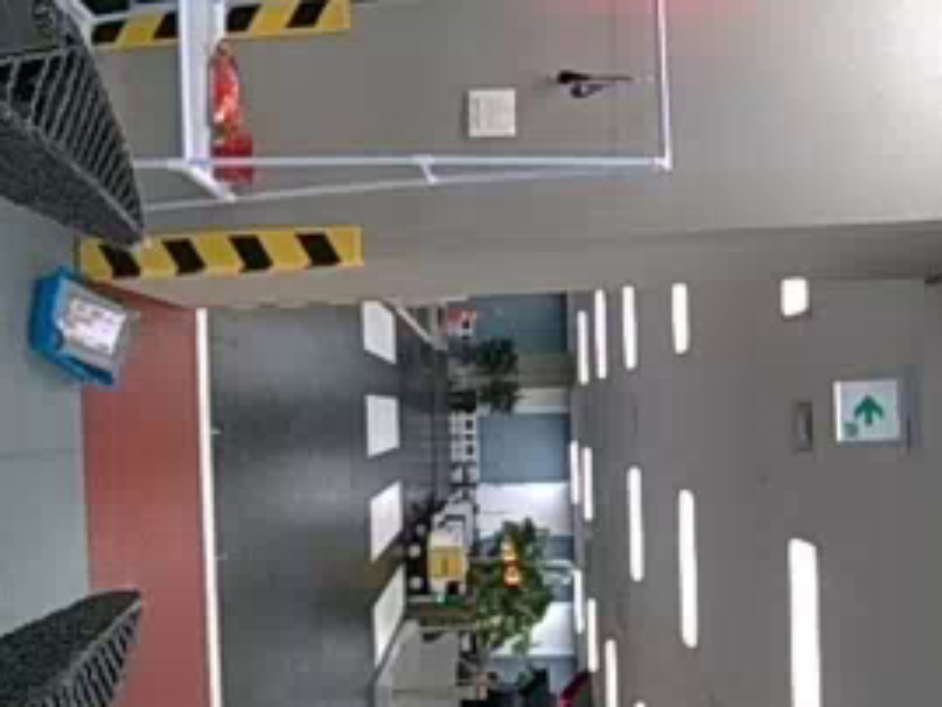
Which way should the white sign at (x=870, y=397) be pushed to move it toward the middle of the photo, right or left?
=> Left.
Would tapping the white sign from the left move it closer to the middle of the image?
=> No.
